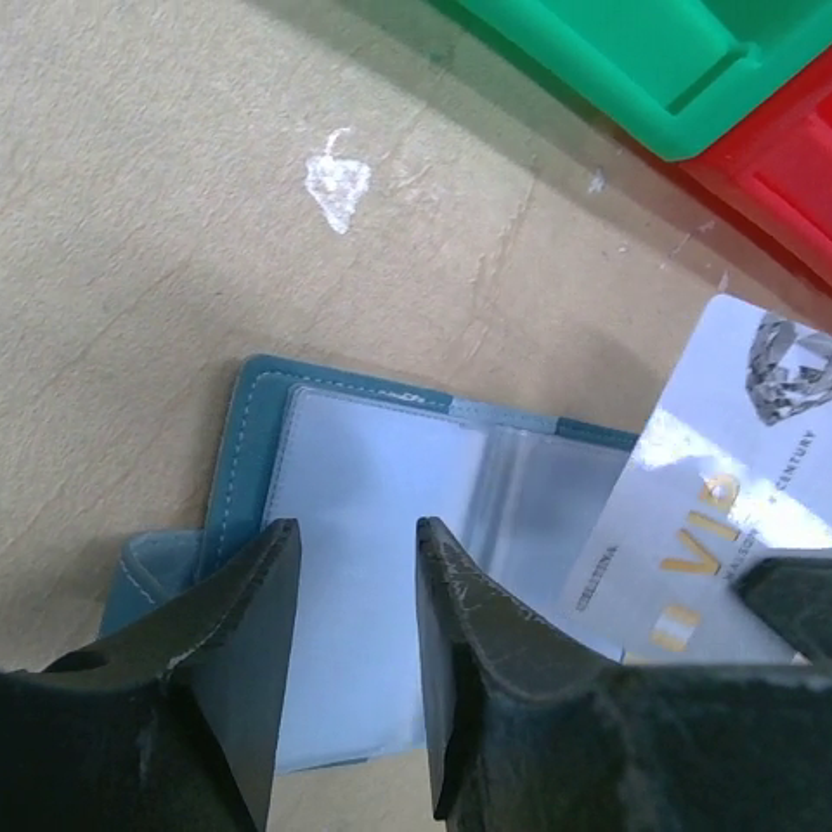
Depth estimate for the grey-white credit card at x=784, y=437, please. 0.146 m.
Check: the grey-white credit card at x=784, y=437 lies to the left of the end effector? Write 1 for yes and 0 for no. 0
